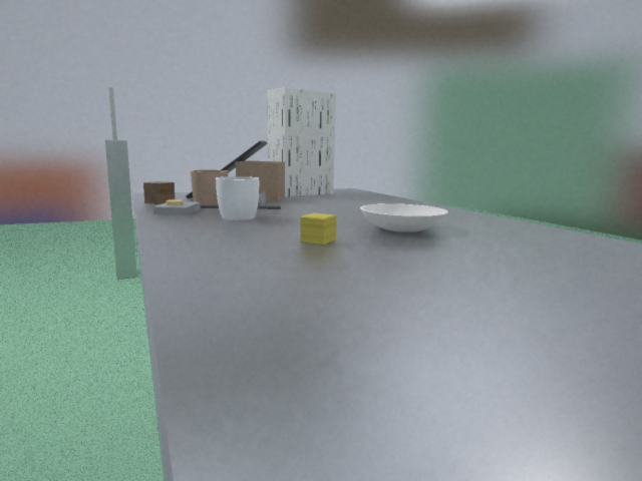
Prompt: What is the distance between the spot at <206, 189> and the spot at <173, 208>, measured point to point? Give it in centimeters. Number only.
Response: 12

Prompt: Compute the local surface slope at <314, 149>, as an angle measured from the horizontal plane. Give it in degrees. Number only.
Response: 90

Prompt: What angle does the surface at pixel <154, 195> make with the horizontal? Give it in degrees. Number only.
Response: 90

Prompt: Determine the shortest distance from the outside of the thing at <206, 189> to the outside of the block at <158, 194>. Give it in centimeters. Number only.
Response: 3

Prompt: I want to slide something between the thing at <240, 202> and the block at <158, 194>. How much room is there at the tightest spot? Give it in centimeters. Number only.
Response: 17

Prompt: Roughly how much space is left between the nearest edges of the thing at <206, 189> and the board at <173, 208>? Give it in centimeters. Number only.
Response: 5

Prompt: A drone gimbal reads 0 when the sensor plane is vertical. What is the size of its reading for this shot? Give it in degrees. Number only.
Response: 12

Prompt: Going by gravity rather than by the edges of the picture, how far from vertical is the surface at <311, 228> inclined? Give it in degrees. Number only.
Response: 0

